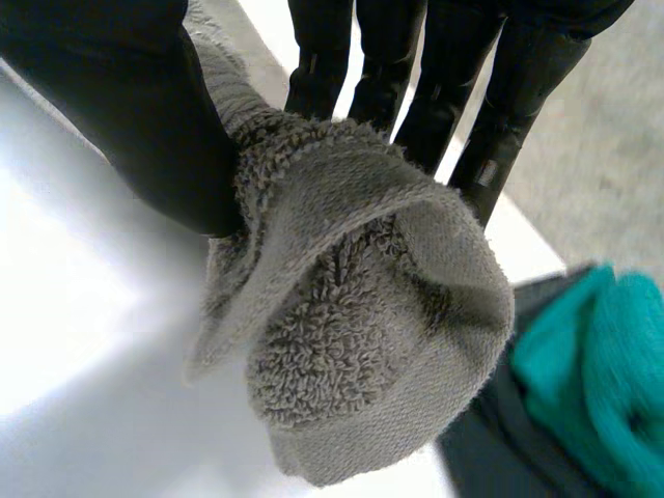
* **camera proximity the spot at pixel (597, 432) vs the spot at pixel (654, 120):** The spot at pixel (597, 432).
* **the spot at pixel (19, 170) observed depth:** 8.2in.
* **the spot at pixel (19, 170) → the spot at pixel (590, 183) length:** 23.9in.
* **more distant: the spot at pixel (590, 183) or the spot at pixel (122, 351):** The spot at pixel (590, 183).
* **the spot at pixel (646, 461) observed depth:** 7.9in.
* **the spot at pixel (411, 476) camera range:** 9.3in.
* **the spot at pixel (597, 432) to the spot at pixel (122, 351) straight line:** 9.8in.
